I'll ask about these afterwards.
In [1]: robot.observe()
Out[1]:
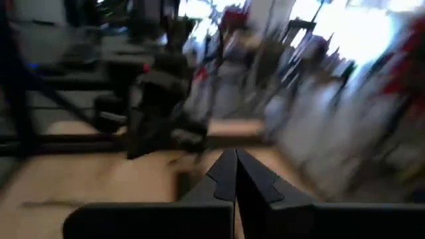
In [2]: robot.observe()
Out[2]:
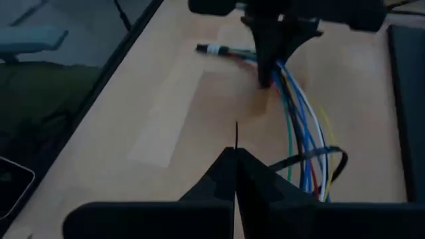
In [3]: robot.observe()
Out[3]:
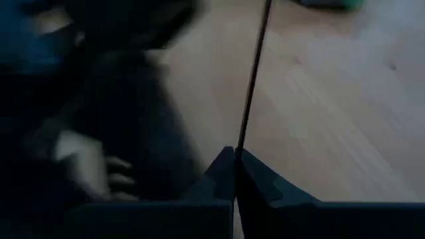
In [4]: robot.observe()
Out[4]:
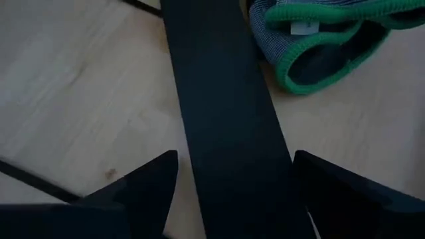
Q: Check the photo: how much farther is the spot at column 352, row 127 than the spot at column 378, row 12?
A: around 3.5cm
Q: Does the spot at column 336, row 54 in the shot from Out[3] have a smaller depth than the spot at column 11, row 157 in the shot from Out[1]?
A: yep
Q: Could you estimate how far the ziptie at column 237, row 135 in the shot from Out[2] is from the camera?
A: around 22.7cm
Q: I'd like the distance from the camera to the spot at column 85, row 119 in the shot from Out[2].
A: around 25.0cm
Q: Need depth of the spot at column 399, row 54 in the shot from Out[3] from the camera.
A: around 17.8cm
